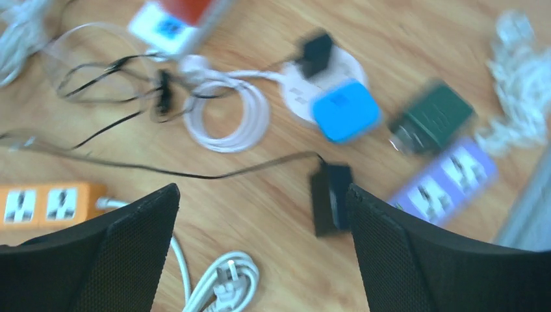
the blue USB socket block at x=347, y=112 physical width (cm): 7
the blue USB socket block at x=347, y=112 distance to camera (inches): 12
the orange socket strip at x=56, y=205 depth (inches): 13
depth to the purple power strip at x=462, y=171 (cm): 30
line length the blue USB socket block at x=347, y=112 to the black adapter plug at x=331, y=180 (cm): 8
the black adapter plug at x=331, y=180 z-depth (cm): 29
